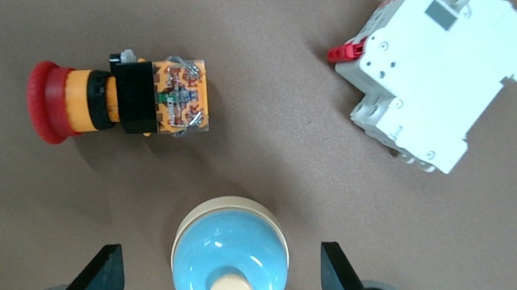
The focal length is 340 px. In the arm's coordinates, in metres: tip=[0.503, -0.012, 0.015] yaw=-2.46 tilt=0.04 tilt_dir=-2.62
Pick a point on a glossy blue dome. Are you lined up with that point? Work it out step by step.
Glossy blue dome: at (227, 241)
Going straight down, the gripper lands at: (221, 248)
Gap right in the image ≈ 0.003 m
Gap up in the image ≈ 0.007 m
Image right, in the arm's axes = (cos(yaw), sin(yaw)) = (cos(-2.46), sin(-2.46)) = (-0.777, -0.630)
Image up, in the arm's axes = (-sin(yaw), cos(yaw)) = (0.630, -0.777)
Move = gap right × image right + gap up × image up = 0.003 × (-0.777, -0.630) + 0.007 × (0.630, -0.777) = (0.002, -0.007) m
Target = tip + move = (0.503, -0.012) + (0.002, -0.007) = (0.505, -0.019) m
Distance to move = √(0.002² + (-0.007)²) = 0.007 m
Lined up (within 0.02 m)? 0.007 < 0.02, so yes
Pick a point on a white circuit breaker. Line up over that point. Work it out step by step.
White circuit breaker: at (431, 58)
Going straight down, the gripper lands at: (221, 248)
Gap right in the image ≈ 0.093 m
Gap up in the image ≈ 0.091 m
Image right, in the arm's axes = (cos(yaw), sin(yaw)) = (cos(-2.46), sin(-2.46)) = (-0.777, -0.630)
Image up, in the arm's axes = (-sin(yaw), cos(yaw)) = (0.630, -0.777)
Move = gap right × image right + gap up × image up = 0.093 × (-0.777, -0.630) + 0.091 × (0.630, -0.777) = (-0.015, -0.129) m
Target = tip + move = (0.503, -0.012) + (-0.015, -0.129) = (0.488, -0.141) m
Distance to move = √((-0.015)² + (-0.129)²) = 0.130 m
Lined up to begin with (within 0.02 m)? 0.130 ≥ 0.02, so no
